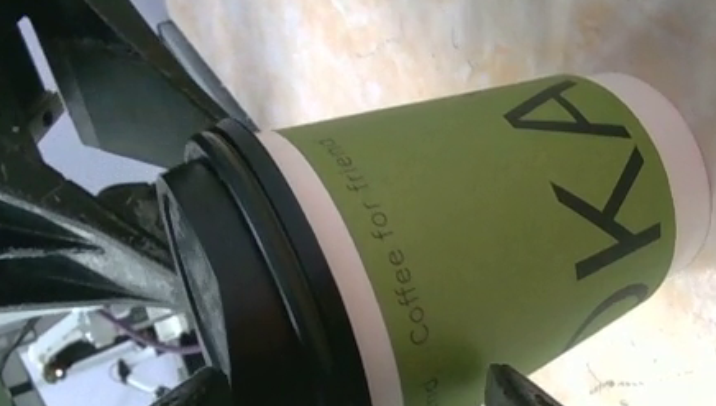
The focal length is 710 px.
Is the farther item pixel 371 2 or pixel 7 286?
pixel 371 2

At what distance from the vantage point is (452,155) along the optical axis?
0.488 ft

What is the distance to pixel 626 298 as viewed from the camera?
0.546 ft

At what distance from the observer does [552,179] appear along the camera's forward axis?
0.152m

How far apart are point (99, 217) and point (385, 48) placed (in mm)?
163

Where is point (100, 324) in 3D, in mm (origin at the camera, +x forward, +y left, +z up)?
(992, 360, -171)

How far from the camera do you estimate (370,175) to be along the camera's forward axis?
141 mm

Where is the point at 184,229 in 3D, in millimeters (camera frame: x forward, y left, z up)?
(139, 33, -5)

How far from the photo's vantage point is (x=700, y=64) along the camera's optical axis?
0.165 m

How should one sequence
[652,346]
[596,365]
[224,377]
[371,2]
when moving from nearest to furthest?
[224,377] → [652,346] → [596,365] → [371,2]

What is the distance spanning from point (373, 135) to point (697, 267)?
0.098 metres

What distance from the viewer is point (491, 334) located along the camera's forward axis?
14.1 cm

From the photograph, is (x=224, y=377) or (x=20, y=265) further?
(x=20, y=265)

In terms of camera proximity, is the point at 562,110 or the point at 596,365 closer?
the point at 562,110

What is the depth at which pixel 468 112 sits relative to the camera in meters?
0.161

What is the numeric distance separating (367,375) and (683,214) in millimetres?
92

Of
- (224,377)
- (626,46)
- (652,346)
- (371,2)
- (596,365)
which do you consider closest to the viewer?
(224,377)

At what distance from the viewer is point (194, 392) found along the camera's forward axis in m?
0.123

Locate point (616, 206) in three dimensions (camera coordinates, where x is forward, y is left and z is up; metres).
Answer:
(0.157, -0.058, -0.001)

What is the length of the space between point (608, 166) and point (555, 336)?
0.039m

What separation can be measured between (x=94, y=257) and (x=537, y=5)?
0.147 meters

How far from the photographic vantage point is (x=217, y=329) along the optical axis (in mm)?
134

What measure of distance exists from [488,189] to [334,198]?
33 mm
